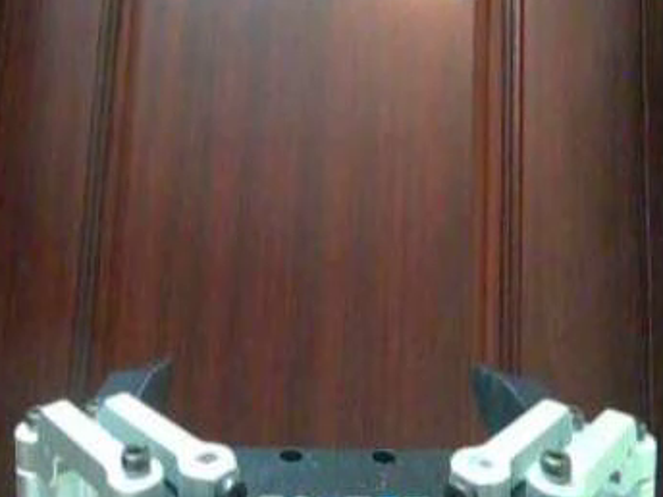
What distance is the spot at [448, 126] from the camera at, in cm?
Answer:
~61.3 centimetres
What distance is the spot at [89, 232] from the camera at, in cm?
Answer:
~62.8 centimetres
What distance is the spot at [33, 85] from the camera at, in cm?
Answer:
~64.2 centimetres
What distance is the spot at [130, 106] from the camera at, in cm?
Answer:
~63.7 centimetres
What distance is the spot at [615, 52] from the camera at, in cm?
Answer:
~60.3 centimetres
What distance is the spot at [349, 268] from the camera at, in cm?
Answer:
~61.0 centimetres
